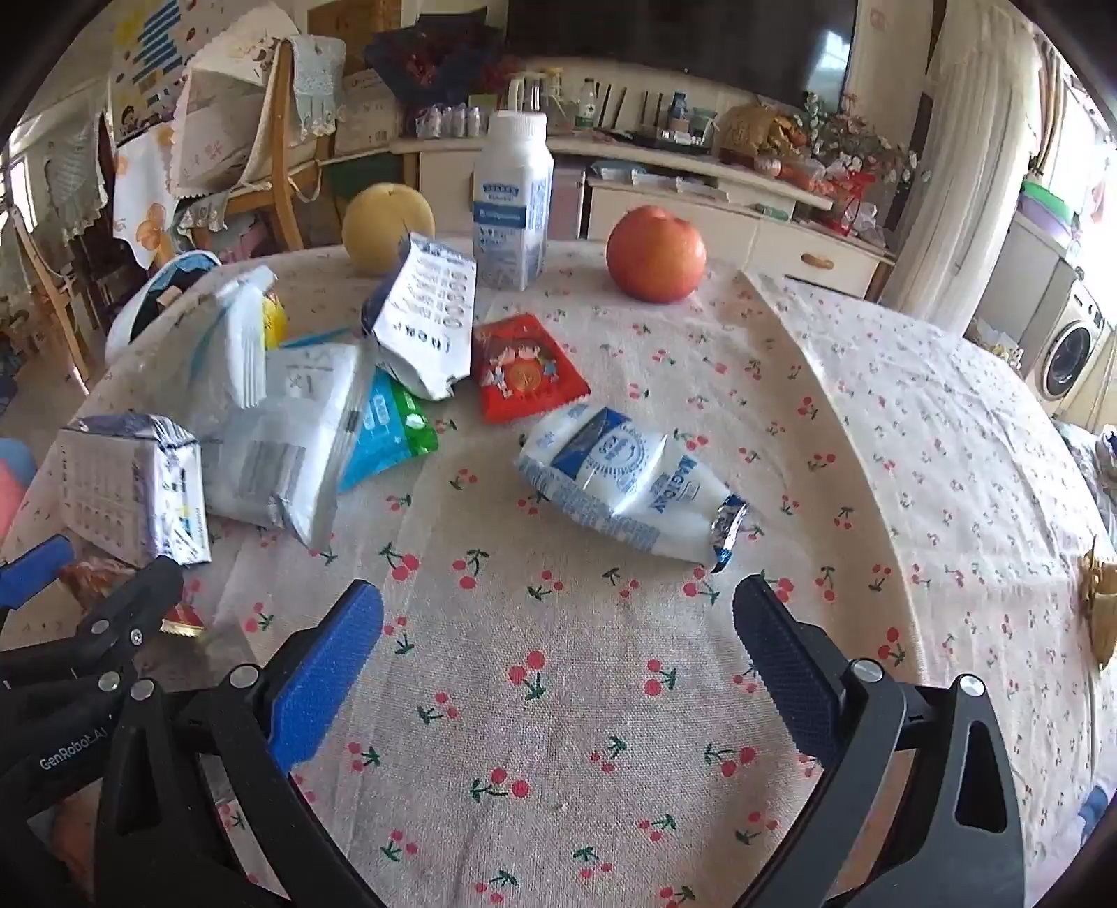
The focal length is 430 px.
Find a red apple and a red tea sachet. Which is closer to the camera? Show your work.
Red apple: at (653, 253), depth ≈ 28.0 cm
Red tea sachet: at (521, 370), depth ≈ 21.8 cm
Depths: 21.8 < 28.0
Closer to the camera: red tea sachet
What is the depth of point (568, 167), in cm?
111.1
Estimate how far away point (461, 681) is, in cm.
13.2
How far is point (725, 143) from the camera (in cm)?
115.0
